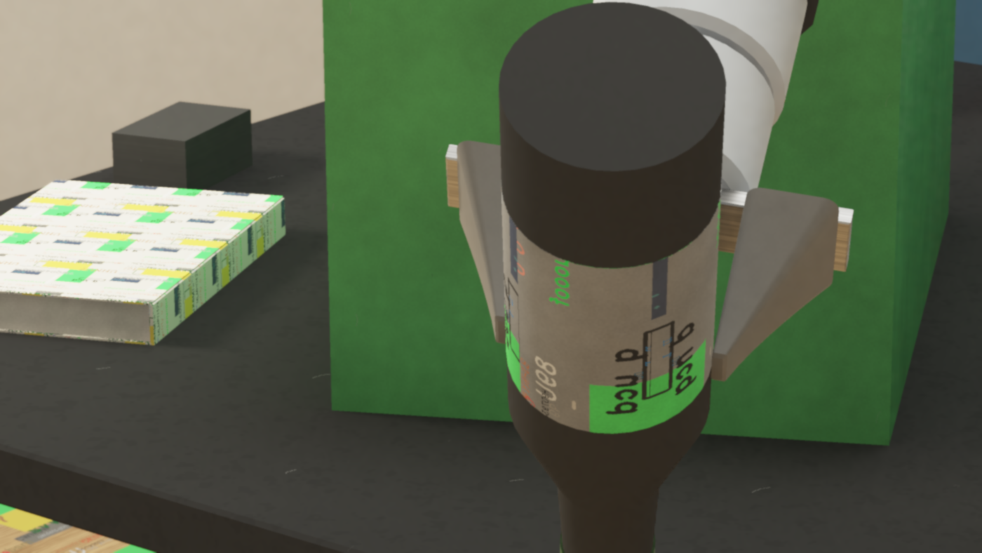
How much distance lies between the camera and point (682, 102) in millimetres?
861

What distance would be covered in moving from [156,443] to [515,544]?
0.673ft

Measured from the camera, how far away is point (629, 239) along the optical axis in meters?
0.868

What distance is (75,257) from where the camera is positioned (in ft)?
5.567

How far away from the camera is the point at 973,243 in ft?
5.854

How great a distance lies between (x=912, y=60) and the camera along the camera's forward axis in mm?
1499

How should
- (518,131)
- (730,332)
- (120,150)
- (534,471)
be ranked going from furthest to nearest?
(120,150) > (534,471) > (730,332) > (518,131)

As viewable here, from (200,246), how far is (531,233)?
84.9cm

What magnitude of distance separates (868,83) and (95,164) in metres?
3.246

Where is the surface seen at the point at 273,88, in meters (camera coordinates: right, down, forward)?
(-0.317, -0.274, 4.799)

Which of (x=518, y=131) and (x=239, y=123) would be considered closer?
(x=518, y=131)

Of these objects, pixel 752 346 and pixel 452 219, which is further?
pixel 452 219

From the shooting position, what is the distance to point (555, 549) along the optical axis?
53.94 inches

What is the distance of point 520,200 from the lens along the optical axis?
876 millimetres

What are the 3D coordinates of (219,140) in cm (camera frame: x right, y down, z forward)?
(-15.7, -7.9, 190.7)

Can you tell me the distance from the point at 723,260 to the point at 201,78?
129.08 inches

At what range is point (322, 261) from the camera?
1.762m
